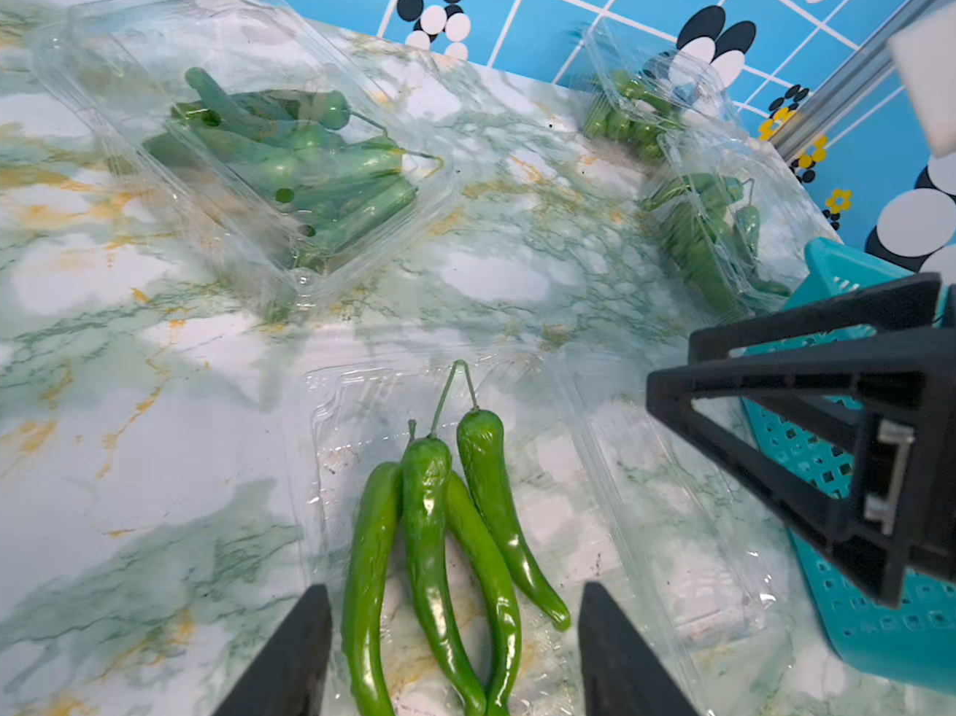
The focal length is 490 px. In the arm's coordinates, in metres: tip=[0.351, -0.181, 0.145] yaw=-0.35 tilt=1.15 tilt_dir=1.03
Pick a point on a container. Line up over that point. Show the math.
Container: pixel (284, 178)
Going straight down, the gripper lands at: (311, 667)
Offset right in the image ≈ -0.055 m
Offset up in the image ≈ 0.175 m
Image right, in the arm's axes = (cos(yaw), sin(yaw)) = (cos(-0.35), sin(-0.35)) = (0.939, -0.343)
Image up, in the arm's axes = (-sin(yaw), cos(yaw)) = (0.343, 0.939)
Move = offset right × image right + offset up × image up = -0.055 × (0.939, -0.343) + 0.175 × (0.343, 0.939) = (0.008, 0.183) m
Target = tip + move = (0.351, -0.181) + (0.008, 0.183) = (0.359, 0.002) m
Distance to move = √(0.008² + 0.183²) = 0.183 m
Lined up before the move (within 0.02 m)? 0.183 ≥ 0.02, so no
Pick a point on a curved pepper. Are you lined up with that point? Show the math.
Curved pepper: pixel (376, 524)
Going straight down, the gripper lands at: (311, 667)
Offset right in the image ≈ 0.015 m
Offset up in the image ≈ 0.047 m
Image right, in the arm's axes = (cos(yaw), sin(yaw)) = (cos(-0.35), sin(-0.35)) = (0.939, -0.343)
Image up, in the arm's axes = (-sin(yaw), cos(yaw)) = (0.343, 0.939)
Move = offset right × image right + offset up × image up = 0.015 × (0.939, -0.343) + 0.047 × (0.343, 0.939) = (0.030, 0.039) m
Target = tip + move = (0.351, -0.181) + (0.030, 0.039) = (0.381, -0.142) m
Distance to move = √(0.030² + 0.039²) = 0.049 m
Lined up (within 0.02 m)? 0.049 ≥ 0.02, so no
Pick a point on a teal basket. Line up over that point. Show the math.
Teal basket: pixel (926, 645)
Going straight down, the gripper lands at: (311, 667)
Offset right in the image ≈ 0.293 m
Offset up in the image ≈ 0.012 m
Image right, in the arm's axes = (cos(yaw), sin(yaw)) = (cos(-0.35), sin(-0.35)) = (0.939, -0.343)
Image up, in the arm's axes = (-sin(yaw), cos(yaw)) = (0.343, 0.939)
Move = offset right × image right + offset up × image up = 0.293 × (0.939, -0.343) + 0.012 × (0.343, 0.939) = (0.279, -0.089) m
Target = tip + move = (0.351, -0.181) + (0.279, -0.089) = (0.630, -0.270) m
Distance to move = √(0.279² + (-0.089)²) = 0.293 m
Lined up before the move (within 0.02 m)? 0.293 ≥ 0.02, so no
